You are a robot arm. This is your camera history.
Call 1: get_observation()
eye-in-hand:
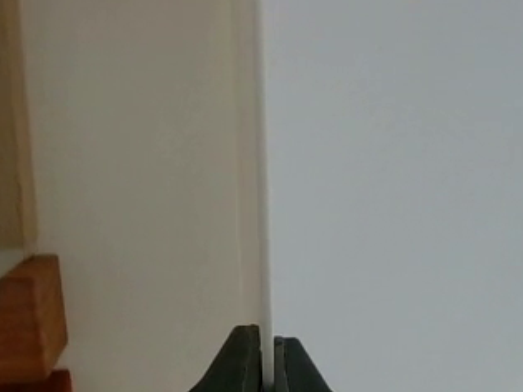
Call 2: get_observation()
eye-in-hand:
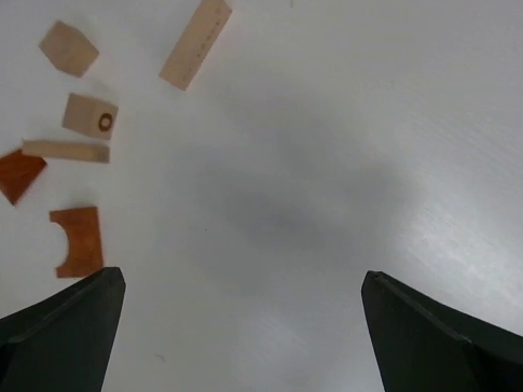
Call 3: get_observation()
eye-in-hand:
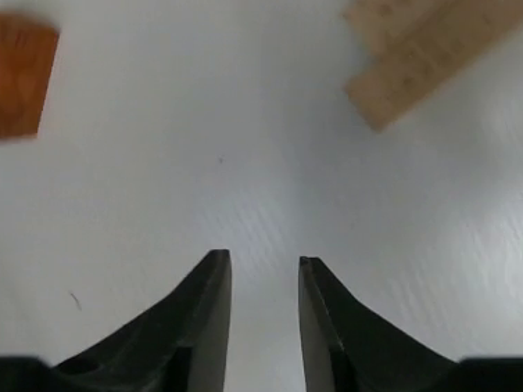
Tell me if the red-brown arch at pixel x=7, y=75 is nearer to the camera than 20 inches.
yes
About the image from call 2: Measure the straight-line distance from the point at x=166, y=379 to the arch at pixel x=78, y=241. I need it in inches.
~5.8 inches
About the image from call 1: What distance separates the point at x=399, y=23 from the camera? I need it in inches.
~22.6 inches
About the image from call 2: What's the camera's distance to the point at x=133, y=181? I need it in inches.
~14.6 inches
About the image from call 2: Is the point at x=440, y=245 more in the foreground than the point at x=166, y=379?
yes
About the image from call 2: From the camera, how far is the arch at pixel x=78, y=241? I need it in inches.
~14.6 inches
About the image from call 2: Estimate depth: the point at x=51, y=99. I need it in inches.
~15.4 inches
